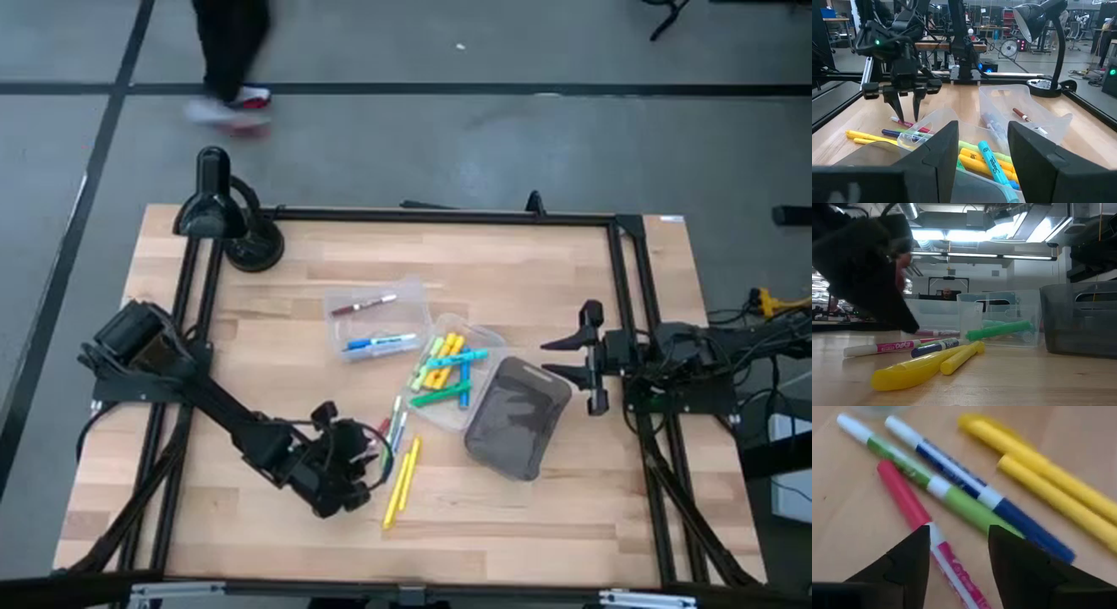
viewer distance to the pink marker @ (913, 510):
5.1 inches.
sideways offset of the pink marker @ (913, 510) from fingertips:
Left 0.8 inches.
